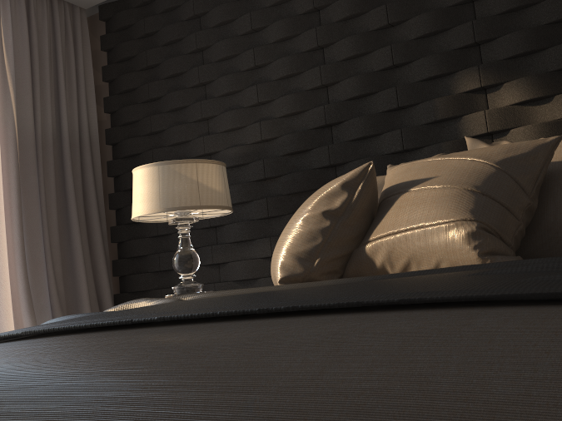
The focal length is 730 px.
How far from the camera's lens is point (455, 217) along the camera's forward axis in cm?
200

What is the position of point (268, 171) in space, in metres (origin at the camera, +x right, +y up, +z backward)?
(-0.06, 0.20, -3.73)

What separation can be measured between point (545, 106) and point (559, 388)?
2337 mm

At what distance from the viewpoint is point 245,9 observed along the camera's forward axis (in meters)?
3.90

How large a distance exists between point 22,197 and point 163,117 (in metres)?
0.88

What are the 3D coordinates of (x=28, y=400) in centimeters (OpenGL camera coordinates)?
(-43, -32, -130)

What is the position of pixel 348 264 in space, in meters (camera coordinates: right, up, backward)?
(0.20, -0.16, -2.23)

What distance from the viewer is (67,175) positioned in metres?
4.26

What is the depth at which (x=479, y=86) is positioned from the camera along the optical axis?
306cm

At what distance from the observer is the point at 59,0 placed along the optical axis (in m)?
4.49

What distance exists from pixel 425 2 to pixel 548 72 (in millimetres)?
681

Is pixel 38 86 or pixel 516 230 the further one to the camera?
pixel 38 86

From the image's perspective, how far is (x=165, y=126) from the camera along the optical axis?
4.21m

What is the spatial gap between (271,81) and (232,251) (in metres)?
0.92

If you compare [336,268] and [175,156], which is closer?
[336,268]

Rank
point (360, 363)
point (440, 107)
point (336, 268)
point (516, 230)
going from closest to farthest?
point (360, 363) → point (516, 230) → point (336, 268) → point (440, 107)

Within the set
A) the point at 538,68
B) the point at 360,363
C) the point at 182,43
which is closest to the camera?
the point at 360,363

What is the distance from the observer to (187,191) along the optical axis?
3223 mm

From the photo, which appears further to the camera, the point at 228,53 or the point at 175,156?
the point at 175,156

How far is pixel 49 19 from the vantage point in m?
4.39

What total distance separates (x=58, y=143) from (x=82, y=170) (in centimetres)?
22

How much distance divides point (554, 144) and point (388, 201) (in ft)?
1.72

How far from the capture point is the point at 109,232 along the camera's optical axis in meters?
4.58
